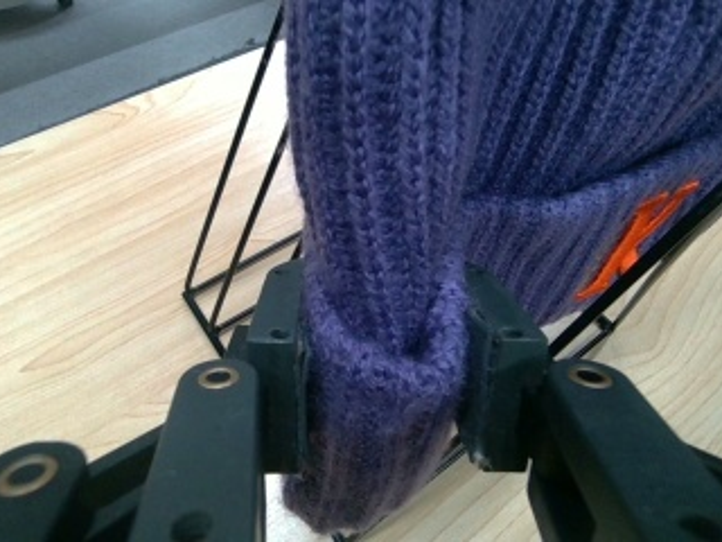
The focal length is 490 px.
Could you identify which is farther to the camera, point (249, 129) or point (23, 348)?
point (249, 129)

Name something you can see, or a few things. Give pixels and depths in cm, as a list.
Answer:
- cuff (384, 373): 7.1 cm

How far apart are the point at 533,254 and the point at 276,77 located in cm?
33.8

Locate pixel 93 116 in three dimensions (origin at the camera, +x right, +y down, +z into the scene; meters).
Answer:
(-0.203, -0.118, 0.357)

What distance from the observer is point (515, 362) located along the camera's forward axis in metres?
0.07

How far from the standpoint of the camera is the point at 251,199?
32.3 cm

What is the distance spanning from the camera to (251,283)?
0.29 meters

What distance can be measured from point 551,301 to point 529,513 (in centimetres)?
13.5

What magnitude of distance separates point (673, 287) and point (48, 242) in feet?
1.26

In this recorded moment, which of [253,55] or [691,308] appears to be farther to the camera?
[253,55]

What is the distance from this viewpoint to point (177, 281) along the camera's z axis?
0.28m

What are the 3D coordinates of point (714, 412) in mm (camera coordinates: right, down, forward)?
(183, 73, 267)

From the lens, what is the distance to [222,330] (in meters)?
0.27

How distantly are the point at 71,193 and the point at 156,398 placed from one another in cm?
16.3

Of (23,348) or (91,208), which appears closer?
(23,348)

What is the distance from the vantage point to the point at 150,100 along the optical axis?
372 millimetres

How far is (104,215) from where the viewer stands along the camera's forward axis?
306mm

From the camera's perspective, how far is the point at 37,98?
47.66 inches
